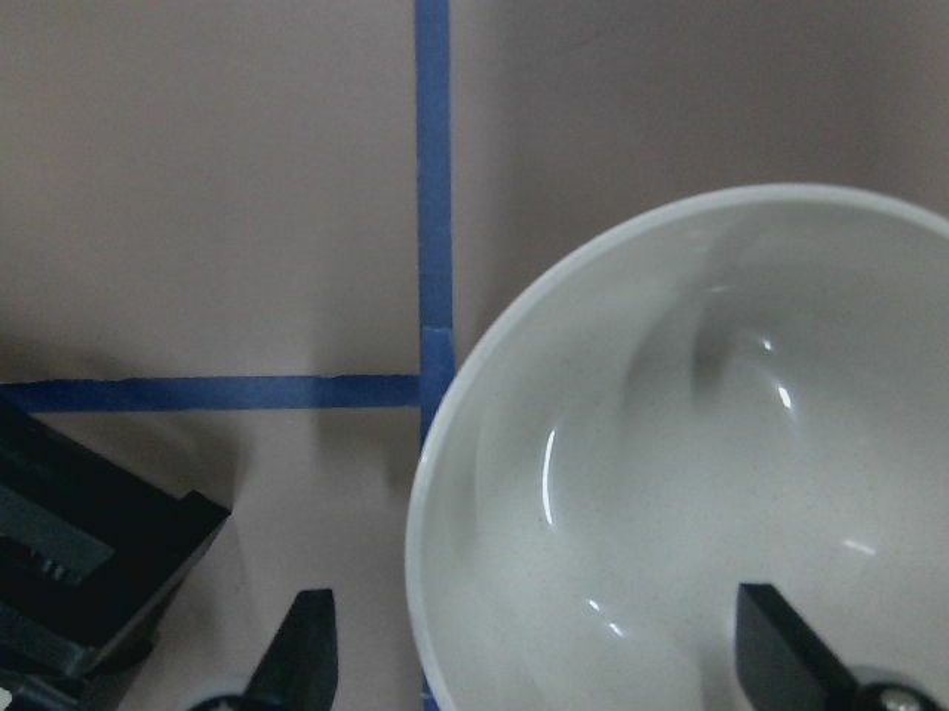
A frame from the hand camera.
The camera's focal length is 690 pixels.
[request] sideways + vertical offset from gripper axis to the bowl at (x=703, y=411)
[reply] 2.1in to the right, 1.5in up
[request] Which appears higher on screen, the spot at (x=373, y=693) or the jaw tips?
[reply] the jaw tips
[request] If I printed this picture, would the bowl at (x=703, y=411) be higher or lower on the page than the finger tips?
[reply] higher
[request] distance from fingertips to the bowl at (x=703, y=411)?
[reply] 3.1in
